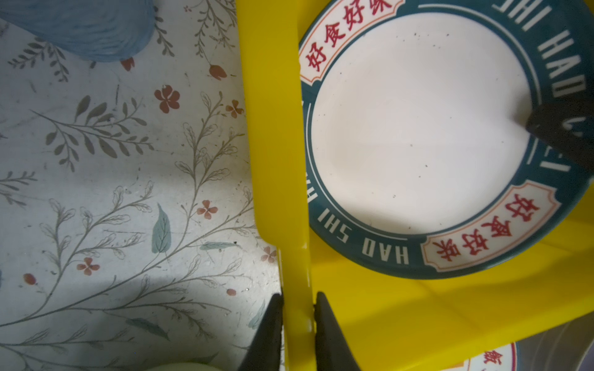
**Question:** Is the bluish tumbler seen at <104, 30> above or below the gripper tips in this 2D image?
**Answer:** Above

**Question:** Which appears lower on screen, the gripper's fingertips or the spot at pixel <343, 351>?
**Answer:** The spot at pixel <343, 351>

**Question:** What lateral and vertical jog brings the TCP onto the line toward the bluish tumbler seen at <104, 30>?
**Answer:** Left by 9.9 cm, up by 10.7 cm

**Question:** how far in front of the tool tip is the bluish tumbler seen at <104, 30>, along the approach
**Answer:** 7.1 cm

